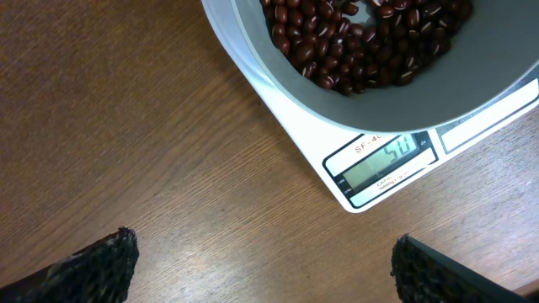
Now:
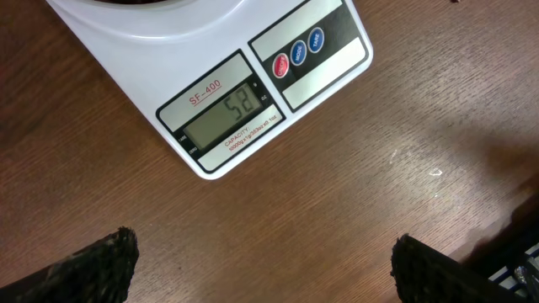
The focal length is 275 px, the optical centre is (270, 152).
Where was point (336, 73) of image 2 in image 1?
[500, 116]
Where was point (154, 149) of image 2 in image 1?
[301, 182]
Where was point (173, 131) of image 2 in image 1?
[334, 176]
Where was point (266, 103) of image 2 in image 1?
[424, 147]
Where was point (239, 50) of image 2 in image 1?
hidden
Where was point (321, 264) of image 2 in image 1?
hidden
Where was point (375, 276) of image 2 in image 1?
hidden
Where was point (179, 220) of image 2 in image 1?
[315, 239]
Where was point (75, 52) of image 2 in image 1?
[238, 96]
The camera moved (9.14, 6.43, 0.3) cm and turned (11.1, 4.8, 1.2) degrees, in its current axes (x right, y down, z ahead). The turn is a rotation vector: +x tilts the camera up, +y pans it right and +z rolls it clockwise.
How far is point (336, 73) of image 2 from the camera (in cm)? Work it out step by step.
Match in image 1: (500, 116)
Lens distortion: small
Without the rotation = (500, 116) rotated by (-11.1, -4.8, -1.2) degrees = (462, 166)
Parallax in x = 462 − 336 = 126 px
Pixels from centre = 462 − 270 = 192 px
Depth = (focal length × move right − pixels from centre × move ahead) / parallax = (275 × 9.14 − 192 × 0.3) / 126 = (2513.5 − 57.6) / 126 = 2455.9 / 126 = 19.5 cm
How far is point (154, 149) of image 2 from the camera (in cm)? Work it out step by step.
Match in image 1: (301, 182)
Lens distortion: small
Without the rotation = (301, 182) rotated by (-11.1, -4.8, -1.2) degrees = (280, 237)
Parallax in x = 280 − 154 = 126 px
Pixels from centre = 280 − 270 = 10 px
Depth = (focal length × move right − pixels from centre × move ahead) / parallax = (275 × 9.14 − 10 × 0.3) / 126 = (2513.5 − 3) / 126 = 2510.5 / 126 = 19.9 cm
